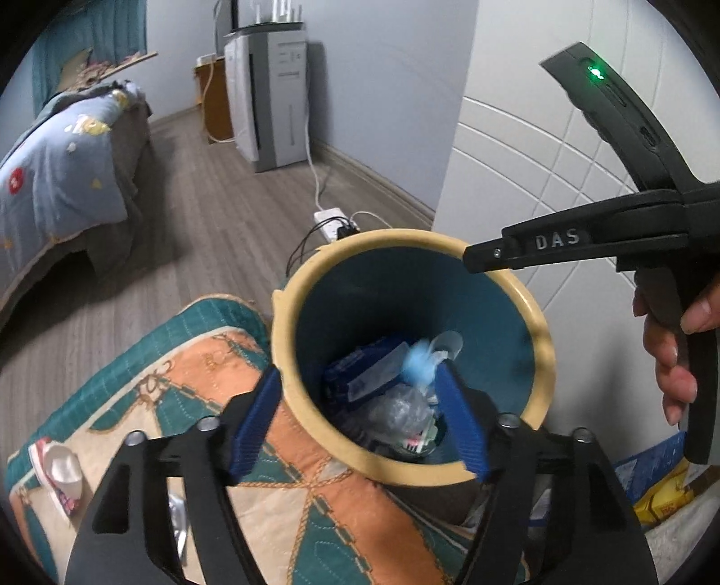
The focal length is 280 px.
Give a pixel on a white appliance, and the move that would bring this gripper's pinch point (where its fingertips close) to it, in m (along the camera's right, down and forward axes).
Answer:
(266, 98), offset (-0.334, -0.737, 0.621)

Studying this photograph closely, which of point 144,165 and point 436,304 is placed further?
point 144,165

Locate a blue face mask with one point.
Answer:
(419, 365)

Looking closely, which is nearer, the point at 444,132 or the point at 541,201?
the point at 541,201

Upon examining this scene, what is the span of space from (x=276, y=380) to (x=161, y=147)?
6.906ft

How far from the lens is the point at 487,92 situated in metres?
0.274

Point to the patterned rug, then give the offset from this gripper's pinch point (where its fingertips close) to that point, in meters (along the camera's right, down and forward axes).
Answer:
(188, 373), offset (-0.150, 0.032, 0.071)

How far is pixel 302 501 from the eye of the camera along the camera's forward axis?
0.497ft

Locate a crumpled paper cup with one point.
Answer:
(61, 472)

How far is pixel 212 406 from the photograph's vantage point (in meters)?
0.190

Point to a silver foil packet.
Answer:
(178, 527)

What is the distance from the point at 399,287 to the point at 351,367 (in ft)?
0.419

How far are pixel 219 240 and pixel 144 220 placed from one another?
0.419 meters

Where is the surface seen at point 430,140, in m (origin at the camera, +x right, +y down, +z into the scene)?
(0.170, -0.379, 0.580)

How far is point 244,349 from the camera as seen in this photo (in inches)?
9.19

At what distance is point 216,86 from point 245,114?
598 millimetres

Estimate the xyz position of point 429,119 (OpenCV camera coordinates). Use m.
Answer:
(0.163, -0.422, 0.549)

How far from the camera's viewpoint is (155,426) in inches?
6.65

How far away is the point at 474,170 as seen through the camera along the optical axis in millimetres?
365

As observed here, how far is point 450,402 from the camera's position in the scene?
9.5 cm

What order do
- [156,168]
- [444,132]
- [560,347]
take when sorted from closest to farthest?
1. [560,347]
2. [444,132]
3. [156,168]

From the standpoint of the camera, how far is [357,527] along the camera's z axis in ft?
0.465
